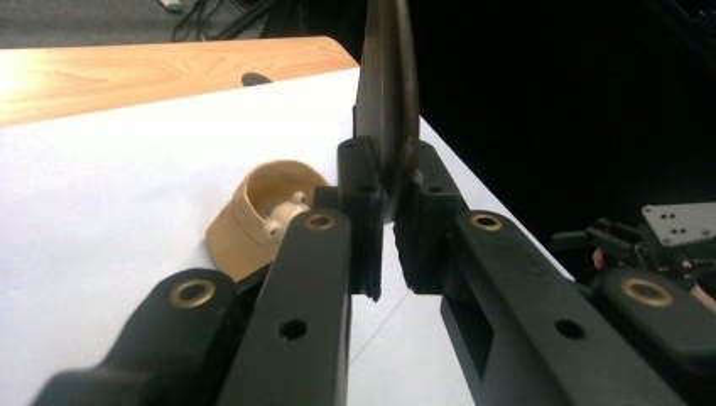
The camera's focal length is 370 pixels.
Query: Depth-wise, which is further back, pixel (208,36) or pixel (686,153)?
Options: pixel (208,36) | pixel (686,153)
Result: pixel (208,36)
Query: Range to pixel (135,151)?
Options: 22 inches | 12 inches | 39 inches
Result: 12 inches
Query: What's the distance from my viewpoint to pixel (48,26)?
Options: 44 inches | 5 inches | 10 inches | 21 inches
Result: 44 inches
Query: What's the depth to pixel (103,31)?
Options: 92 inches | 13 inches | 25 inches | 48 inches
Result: 48 inches
